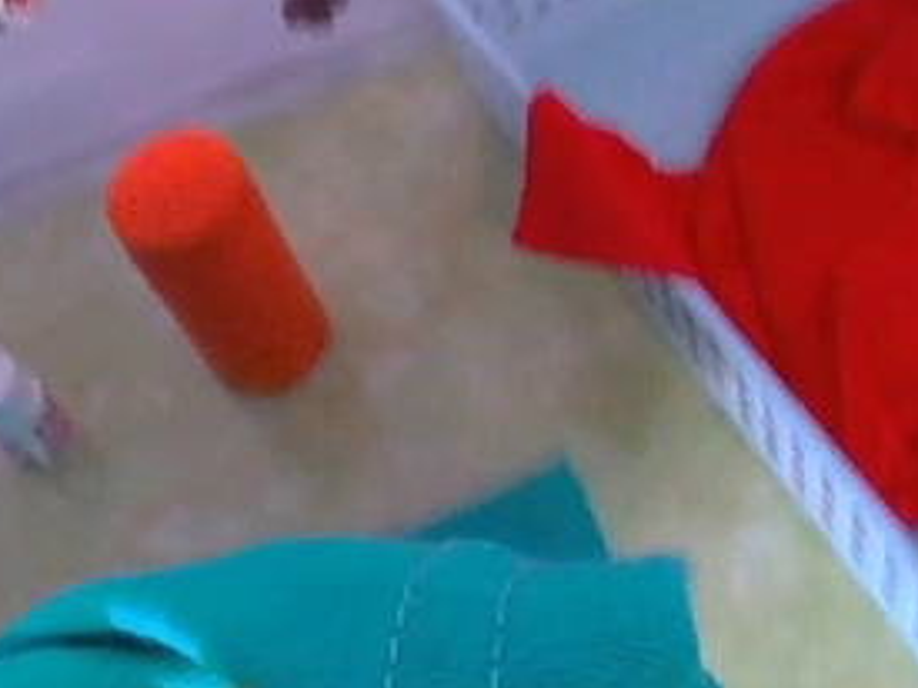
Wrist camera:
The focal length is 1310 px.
[request] Left or right: in which direction does the orange cylinder need to move to be horizontally centred, with the camera kept still?
A. left B. right
[reply] B. right
[request] Robot gripper fingers open to 30mm: is the orange cylinder too wide to fit between them?
A. No B. Yes
[reply] B. Yes
